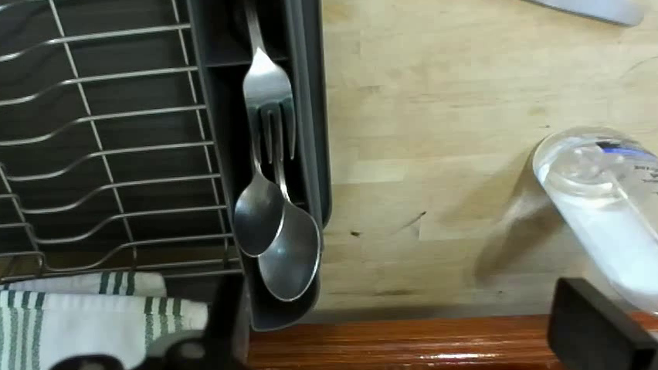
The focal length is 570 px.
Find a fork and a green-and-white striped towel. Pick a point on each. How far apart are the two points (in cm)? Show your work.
Fork: at (270, 112), depth ~ 31.6 cm
Green-and-white striped towel: at (2, 332), depth ~ 46.1 cm
Offset across the image ~ 26.7 cm
Depth offset = 46.1 - 31.6 = 14.5 cm
Total distance = sqrt(offset across the image**2 + depth offset**2) = sqrt(26.7**2 + 14.5**2) = 30.4 cm
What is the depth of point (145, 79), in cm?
43.2
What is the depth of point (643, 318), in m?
0.446
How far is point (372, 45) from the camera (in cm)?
45.9
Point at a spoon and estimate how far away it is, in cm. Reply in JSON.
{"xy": [290, 257], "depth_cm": 35.7}
